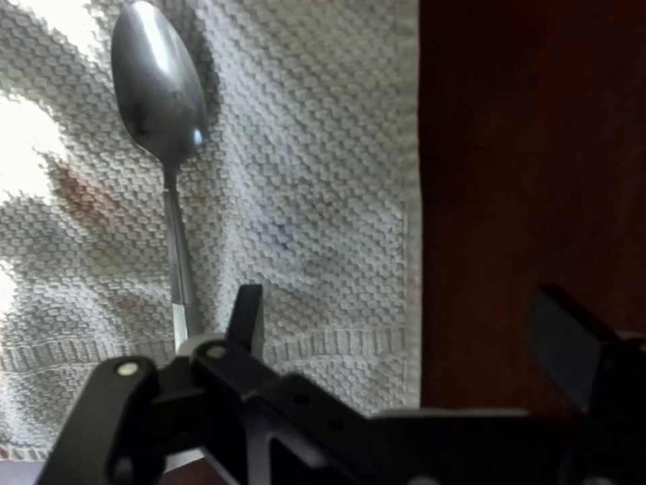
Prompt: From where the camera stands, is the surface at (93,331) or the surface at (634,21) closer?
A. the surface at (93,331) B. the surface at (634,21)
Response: B

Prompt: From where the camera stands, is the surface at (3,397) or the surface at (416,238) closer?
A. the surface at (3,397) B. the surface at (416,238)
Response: B

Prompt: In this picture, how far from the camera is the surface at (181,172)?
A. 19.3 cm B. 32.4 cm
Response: A

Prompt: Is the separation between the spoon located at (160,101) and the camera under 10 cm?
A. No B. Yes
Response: A

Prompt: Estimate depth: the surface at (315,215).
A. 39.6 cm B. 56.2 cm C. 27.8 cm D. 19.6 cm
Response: D

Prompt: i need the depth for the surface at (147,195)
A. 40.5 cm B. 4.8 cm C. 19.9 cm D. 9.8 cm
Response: C

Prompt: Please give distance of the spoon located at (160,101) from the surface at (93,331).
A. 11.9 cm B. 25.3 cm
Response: A

